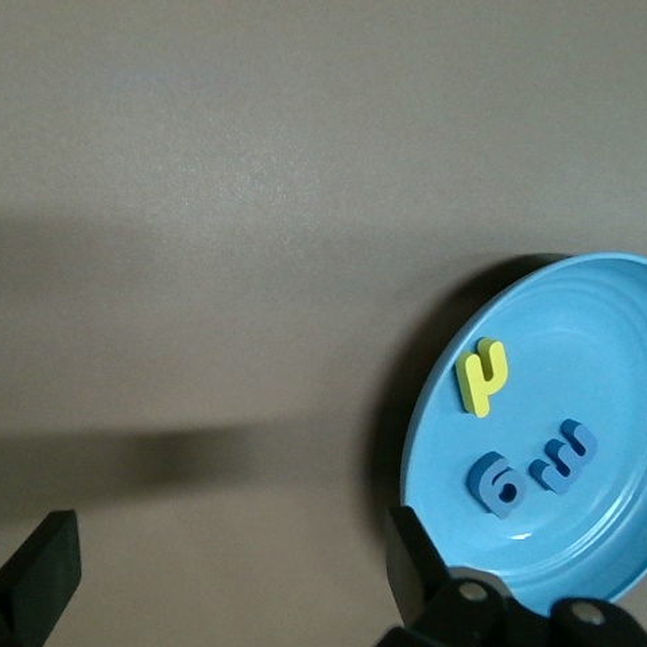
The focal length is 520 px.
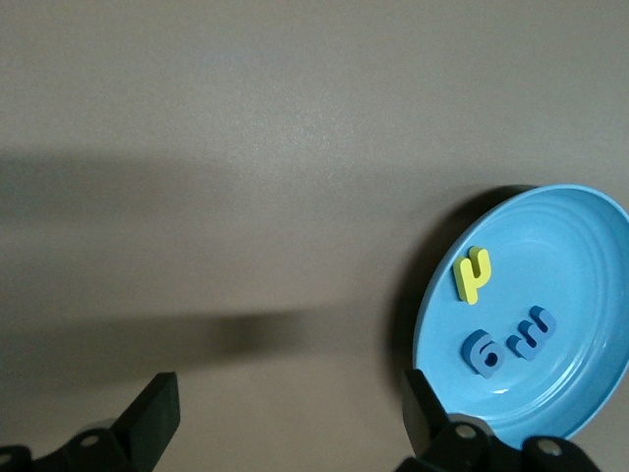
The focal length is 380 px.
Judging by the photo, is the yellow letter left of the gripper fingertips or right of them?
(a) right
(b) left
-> a
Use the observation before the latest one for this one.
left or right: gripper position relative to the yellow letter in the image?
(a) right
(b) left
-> b
